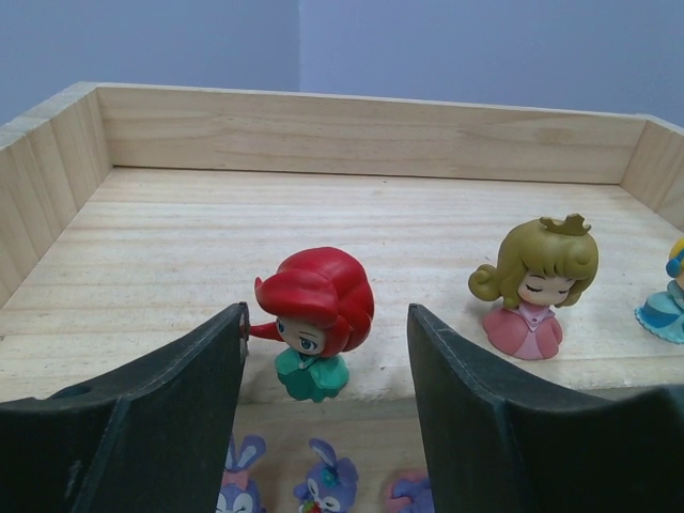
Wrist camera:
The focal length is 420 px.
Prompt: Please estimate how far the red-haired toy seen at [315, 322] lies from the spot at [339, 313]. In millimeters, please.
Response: 7 millimeters

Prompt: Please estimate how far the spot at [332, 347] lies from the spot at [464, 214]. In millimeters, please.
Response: 170 millimeters

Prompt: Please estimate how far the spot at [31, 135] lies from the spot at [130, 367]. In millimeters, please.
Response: 159 millimeters

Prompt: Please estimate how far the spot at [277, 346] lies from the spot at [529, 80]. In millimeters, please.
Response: 623 millimeters

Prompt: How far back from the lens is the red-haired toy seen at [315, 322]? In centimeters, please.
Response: 11.7 centimeters

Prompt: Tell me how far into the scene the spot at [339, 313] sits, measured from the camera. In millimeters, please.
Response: 118 millimeters

